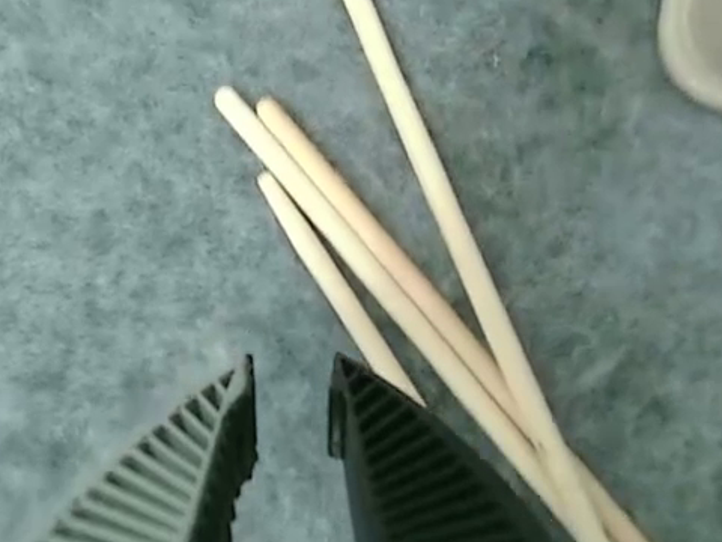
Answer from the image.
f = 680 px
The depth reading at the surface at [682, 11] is 16cm.
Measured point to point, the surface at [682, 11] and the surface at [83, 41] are 14cm apart.
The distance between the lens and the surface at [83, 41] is 16cm.
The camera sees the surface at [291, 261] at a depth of 16cm.
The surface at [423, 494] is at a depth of 9cm.
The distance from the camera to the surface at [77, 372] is 15cm.
